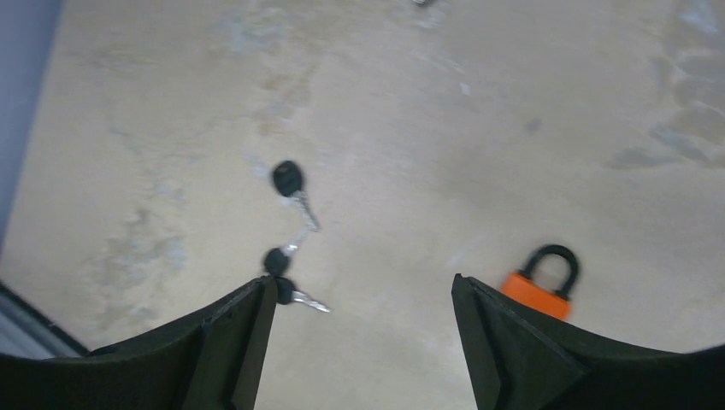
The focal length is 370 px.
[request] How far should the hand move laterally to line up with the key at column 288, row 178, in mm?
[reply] 64 mm to the left
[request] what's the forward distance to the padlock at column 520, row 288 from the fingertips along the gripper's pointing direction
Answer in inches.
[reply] 1.7 in
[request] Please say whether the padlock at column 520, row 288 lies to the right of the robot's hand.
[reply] yes
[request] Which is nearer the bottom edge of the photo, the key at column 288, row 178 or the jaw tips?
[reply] the jaw tips
